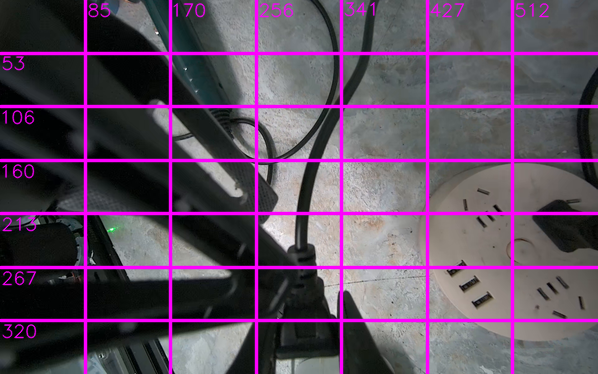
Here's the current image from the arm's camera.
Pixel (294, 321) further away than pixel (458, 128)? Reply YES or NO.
NO.
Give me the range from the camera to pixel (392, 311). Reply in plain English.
I'd estimate 7.3 inches.
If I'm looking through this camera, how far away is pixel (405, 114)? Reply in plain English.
It's 7.2 inches away.
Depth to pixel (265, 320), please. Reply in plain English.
3.0 inches or so.
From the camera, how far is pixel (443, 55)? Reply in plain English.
6.9 inches, roughly.
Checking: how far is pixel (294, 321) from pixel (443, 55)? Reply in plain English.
About 8.5 inches, straight-line.
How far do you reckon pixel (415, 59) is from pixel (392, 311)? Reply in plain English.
Looks like 8.1 inches.
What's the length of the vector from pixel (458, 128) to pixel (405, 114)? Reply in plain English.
Straight line: 1.6 inches.
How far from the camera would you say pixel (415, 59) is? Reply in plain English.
7.1 inches from the camera.
